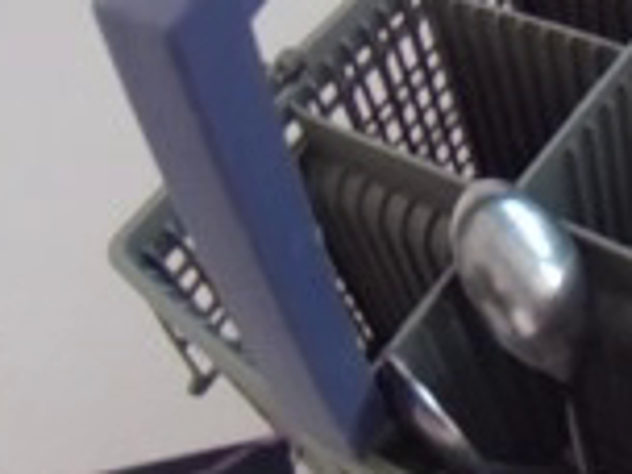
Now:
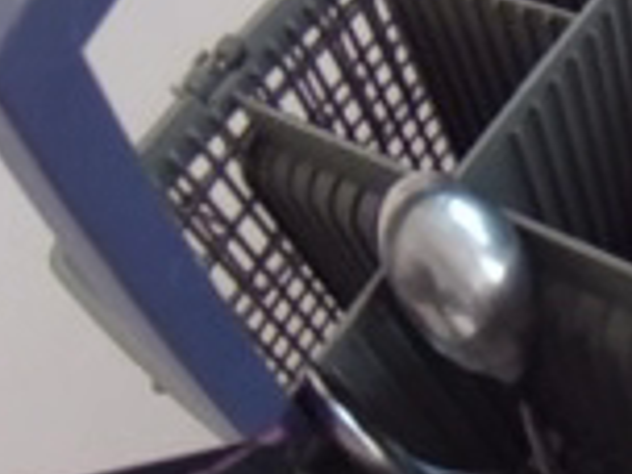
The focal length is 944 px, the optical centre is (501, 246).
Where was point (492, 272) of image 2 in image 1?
[551, 276]
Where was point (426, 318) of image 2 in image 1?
[489, 316]
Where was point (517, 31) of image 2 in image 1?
[562, 59]
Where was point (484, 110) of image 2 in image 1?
[525, 133]
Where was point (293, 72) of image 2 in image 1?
[344, 88]
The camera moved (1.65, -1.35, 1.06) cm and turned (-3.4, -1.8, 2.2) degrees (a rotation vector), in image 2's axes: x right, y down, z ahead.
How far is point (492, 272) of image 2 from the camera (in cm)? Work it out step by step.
Same point in image 1: (551, 276)
Lens distortion: small
Corrected for the turn = (551, 276) rotated by (3.4, 1.8, -2.2) degrees = (581, 217)
Shift in x = 581 - 492 = 89 px
Pixels from centre = 581 - 501 = 80 px
Depth = (focal length * move right - pixels from centre * move ahead) / shift = (944 * 1.65 - 80 * 1.06) / 89 = (1557.6 - 84.8) / 89 = 1472.8 / 89 = 16.5 cm
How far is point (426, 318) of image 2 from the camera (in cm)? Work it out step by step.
Same point in image 1: (489, 316)
Lens distortion: small
Corrected for the turn = (489, 316) rotated by (3.4, 1.8, -2.2) degrees = (520, 260)
Shift in x = 520 - 426 = 94 px
Pixels from centre = 520 - 501 = 19 px
Depth = (focal length * move right - pixels from centre * move ahead) / shift = (944 * 1.65 - 19 * 1.06) / 94 = (1557.6 - 20.14) / 94 = 1537.46 / 94 = 16.4 cm
